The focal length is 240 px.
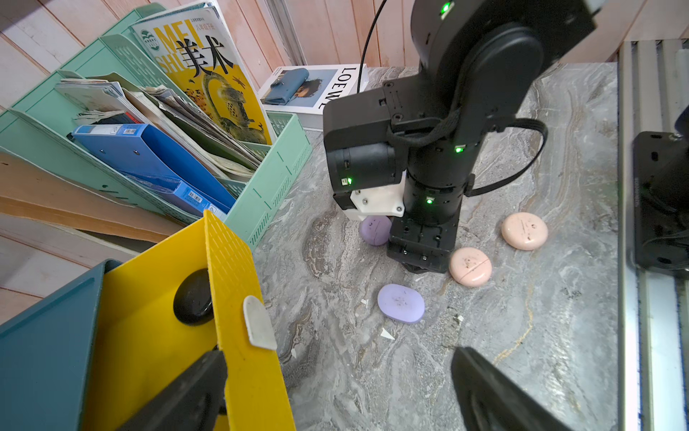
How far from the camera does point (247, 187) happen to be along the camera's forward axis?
1.296 ft

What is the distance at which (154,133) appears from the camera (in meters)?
0.30

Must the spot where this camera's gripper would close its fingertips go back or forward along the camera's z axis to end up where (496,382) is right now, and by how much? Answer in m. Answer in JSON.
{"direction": "back", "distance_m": 0.020}

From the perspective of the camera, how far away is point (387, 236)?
36.3cm

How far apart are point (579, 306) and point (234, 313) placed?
365 mm

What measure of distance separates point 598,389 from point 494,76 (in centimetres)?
31.5

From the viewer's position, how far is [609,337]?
0.840 ft

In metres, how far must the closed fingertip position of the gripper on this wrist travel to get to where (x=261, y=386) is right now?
0.09

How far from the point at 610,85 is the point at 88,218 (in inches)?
29.62

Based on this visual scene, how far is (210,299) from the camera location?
0.21 meters

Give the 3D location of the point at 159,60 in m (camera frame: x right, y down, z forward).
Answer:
(-0.322, -0.268, 0.433)

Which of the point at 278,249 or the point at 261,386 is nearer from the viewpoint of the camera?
the point at 261,386

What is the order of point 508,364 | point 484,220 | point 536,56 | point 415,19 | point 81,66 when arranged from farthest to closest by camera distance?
point 81,66, point 484,220, point 508,364, point 415,19, point 536,56

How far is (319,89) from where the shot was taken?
55.6 centimetres

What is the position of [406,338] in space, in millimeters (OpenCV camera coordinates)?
(86, 141, 308)

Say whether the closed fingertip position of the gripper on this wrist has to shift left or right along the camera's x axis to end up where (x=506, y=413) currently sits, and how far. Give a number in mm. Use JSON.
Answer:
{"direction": "right", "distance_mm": 48}

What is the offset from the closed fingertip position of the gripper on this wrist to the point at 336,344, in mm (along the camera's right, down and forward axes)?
(-3, 107, 231)

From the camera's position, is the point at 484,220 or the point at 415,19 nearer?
the point at 415,19

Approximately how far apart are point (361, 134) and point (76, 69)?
0.50 m

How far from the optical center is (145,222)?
323 mm

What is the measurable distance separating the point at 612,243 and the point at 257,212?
49.9 cm

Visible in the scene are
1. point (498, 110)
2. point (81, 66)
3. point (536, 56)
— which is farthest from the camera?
point (81, 66)

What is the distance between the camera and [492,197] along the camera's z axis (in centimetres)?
36.4

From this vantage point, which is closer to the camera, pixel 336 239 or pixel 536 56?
pixel 536 56

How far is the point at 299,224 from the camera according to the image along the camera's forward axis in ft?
1.45

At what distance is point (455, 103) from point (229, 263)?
19.0 centimetres

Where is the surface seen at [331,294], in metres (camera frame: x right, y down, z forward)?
(-0.010, 0.104, 0.362)
